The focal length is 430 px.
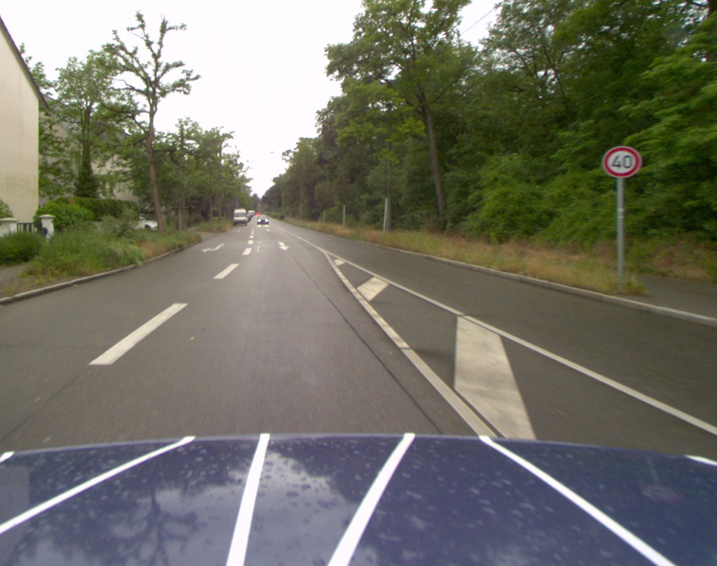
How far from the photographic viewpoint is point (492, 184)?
79.5 ft

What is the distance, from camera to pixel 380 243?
21.8 m

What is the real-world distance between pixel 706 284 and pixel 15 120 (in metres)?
27.3

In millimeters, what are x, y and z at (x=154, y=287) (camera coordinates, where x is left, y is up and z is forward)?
(4741, -159, 9261)

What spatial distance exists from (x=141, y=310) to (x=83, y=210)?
46.4 feet

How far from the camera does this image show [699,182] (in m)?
14.5

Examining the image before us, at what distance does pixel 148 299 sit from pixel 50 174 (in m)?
27.4

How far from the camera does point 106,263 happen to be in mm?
10604

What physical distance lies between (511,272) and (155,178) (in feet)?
52.4

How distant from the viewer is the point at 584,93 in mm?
24223

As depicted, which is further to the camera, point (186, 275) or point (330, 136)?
point (330, 136)

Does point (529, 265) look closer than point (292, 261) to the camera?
Yes

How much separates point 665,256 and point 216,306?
522 inches

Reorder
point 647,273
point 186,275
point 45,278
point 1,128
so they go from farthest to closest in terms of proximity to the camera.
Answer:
point 1,128
point 647,273
point 186,275
point 45,278

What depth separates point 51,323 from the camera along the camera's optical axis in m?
6.10

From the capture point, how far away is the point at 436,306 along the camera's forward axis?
8.30 m

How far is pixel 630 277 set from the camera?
1403 cm

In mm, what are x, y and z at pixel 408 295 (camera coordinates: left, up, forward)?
(-909, -214, 9370)

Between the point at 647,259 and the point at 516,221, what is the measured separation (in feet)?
26.4

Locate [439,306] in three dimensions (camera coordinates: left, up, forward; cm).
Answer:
(-133, -37, 831)

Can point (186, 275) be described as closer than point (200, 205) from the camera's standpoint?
Yes

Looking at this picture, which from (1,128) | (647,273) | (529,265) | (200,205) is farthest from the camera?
(200,205)

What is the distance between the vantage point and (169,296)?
822 cm
